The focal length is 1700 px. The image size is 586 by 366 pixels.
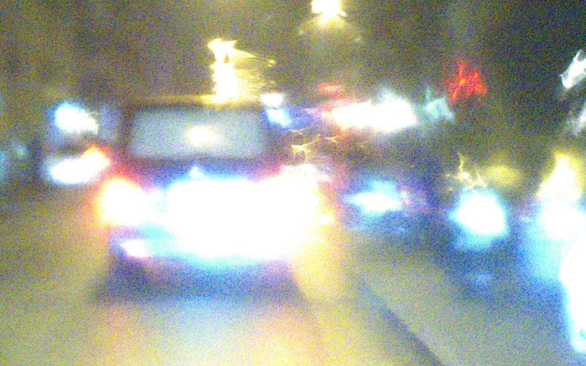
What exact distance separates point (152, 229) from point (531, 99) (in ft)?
101

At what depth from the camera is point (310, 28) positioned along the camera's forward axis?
79.0 metres

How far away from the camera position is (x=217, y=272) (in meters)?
16.8

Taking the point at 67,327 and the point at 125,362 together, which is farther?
the point at 67,327

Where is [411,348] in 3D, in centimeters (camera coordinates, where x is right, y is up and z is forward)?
(86, -119, 1234)

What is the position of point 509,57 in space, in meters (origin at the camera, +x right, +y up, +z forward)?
(6.01, 3.48, 47.28)

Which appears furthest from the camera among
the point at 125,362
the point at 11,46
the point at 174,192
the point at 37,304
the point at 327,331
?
the point at 11,46

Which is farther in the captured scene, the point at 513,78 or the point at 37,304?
the point at 513,78

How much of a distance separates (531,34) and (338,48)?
33094 millimetres

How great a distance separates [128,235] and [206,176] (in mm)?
970

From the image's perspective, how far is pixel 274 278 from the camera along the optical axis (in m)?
16.7

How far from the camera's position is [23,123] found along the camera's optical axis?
62707mm

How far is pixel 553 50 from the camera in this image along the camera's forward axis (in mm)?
45721

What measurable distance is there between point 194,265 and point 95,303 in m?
1.23

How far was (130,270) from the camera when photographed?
16713 millimetres

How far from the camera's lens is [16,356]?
1202cm

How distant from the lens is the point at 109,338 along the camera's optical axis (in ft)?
43.4

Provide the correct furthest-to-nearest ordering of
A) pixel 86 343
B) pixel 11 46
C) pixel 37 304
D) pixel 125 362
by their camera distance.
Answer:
1. pixel 11 46
2. pixel 37 304
3. pixel 86 343
4. pixel 125 362

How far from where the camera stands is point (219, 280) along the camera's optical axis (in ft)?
55.0

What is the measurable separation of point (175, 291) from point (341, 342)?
412 cm

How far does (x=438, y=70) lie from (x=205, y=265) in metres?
57.0

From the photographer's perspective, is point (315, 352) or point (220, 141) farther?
point (220, 141)

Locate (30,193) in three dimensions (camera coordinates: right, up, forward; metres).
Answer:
(-8.25, -0.34, 53.33)
